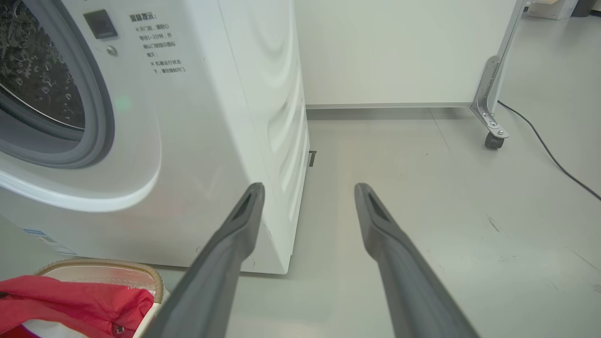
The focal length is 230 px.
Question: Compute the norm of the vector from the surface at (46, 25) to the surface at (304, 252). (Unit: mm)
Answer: Looks like 511 millimetres.

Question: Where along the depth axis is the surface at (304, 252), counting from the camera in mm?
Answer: Approximately 529 millimetres.

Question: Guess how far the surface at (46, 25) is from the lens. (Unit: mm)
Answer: Its depth is about 188 millimetres.

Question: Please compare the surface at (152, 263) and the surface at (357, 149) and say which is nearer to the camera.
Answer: That would be the surface at (152, 263).

